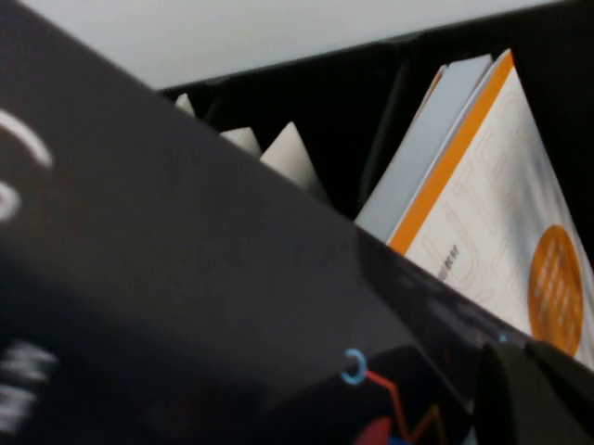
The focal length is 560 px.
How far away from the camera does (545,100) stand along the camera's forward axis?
19.1 cm

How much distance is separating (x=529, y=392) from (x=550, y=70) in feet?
0.421

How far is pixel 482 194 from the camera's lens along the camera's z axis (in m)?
0.164

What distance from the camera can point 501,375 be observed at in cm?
10.1

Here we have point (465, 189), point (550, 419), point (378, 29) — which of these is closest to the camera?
point (550, 419)

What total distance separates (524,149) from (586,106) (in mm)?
26

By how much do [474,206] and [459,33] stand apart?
2.57 inches

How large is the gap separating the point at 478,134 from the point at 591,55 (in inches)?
1.91

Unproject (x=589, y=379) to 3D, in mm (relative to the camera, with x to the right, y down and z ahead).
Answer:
(51, 25, 98)

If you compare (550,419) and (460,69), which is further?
(460,69)

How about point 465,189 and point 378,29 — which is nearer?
point 465,189

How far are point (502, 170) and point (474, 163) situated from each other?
17 millimetres

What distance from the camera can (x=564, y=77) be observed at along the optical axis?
0.600ft

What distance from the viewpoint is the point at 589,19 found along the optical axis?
0.169m

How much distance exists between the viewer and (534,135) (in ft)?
0.624

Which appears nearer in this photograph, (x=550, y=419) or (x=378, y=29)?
(x=550, y=419)

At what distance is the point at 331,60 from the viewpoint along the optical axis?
8.61 inches

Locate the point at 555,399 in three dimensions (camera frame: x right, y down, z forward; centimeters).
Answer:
(4.2, 2.6, 9.1)

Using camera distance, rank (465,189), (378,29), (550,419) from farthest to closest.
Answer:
(378,29)
(465,189)
(550,419)

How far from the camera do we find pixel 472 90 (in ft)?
0.572

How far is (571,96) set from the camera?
7.34 inches

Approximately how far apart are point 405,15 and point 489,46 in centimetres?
3.6

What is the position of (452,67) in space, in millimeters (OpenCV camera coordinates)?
(53, -57, 191)
